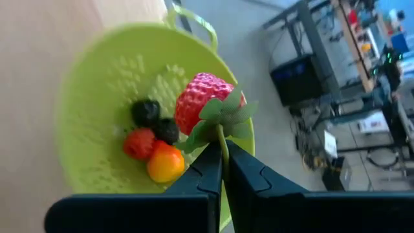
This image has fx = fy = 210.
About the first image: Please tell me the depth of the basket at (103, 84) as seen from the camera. 0.15 m
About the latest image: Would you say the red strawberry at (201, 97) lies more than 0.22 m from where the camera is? no
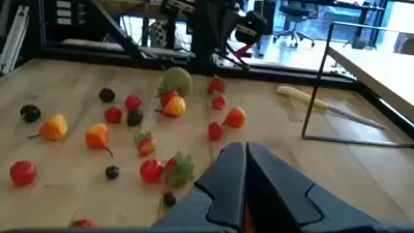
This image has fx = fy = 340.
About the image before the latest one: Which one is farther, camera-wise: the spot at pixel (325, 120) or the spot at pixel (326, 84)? the spot at pixel (325, 120)
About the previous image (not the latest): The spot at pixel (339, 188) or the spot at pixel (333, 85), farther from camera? the spot at pixel (339, 188)
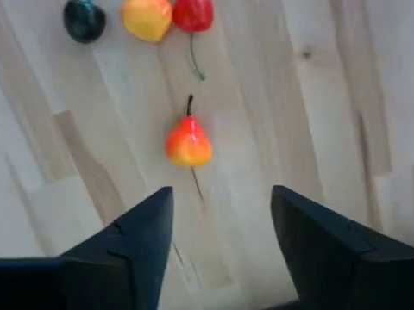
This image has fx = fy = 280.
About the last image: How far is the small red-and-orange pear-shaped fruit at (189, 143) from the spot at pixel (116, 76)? 0.07 m
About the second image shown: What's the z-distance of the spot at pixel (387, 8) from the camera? 3.80 m
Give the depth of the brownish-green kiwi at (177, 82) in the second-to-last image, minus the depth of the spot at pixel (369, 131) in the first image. -2.62 m
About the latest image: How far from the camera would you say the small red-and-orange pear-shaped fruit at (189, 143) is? 0.19 m
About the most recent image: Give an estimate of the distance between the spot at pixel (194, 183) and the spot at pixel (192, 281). 0.09 m
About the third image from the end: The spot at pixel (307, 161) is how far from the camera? 2.54 m
